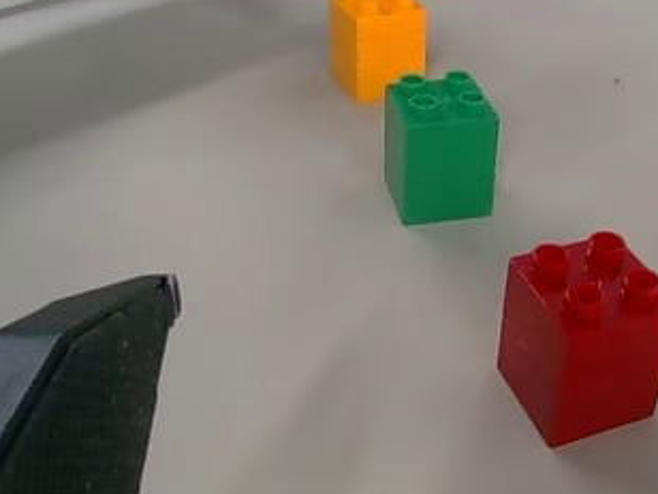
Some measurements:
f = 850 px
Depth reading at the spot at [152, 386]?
Approximately 0.10 metres.
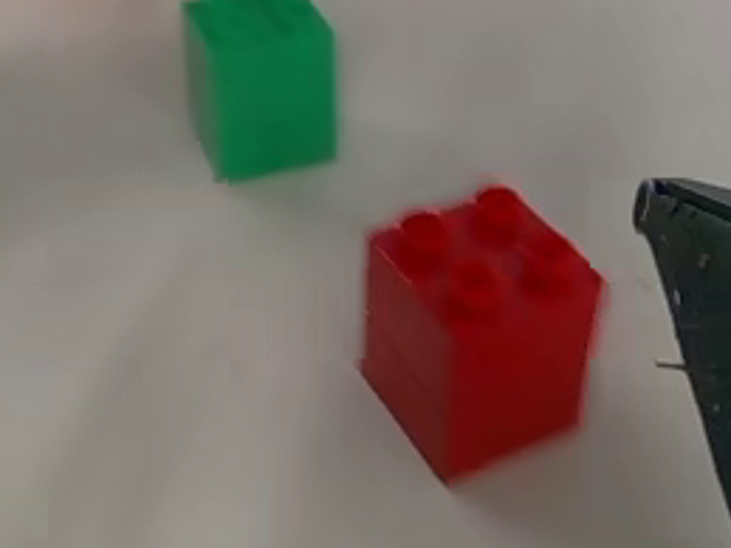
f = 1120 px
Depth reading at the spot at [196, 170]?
Approximately 0.28 metres.
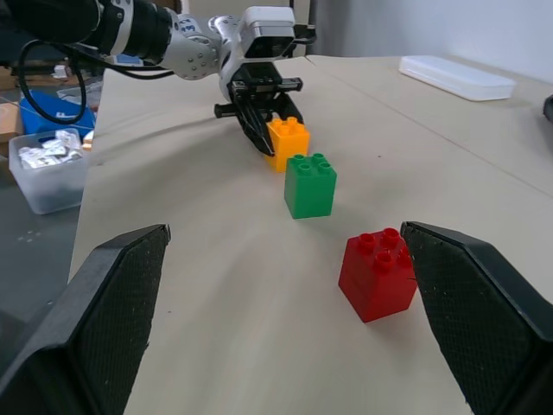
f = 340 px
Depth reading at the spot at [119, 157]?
Approximately 0.34 metres.
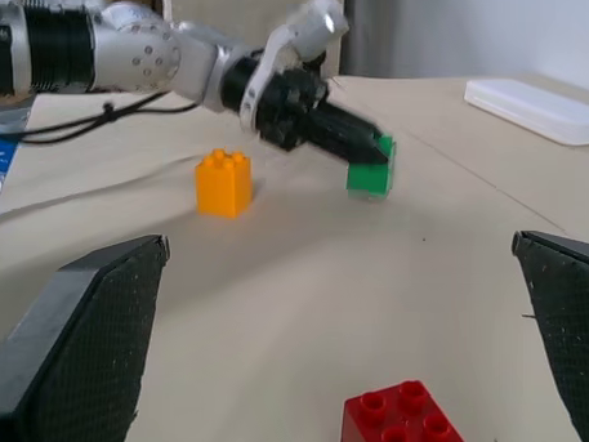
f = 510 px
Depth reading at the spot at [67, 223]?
Approximately 0.36 metres.
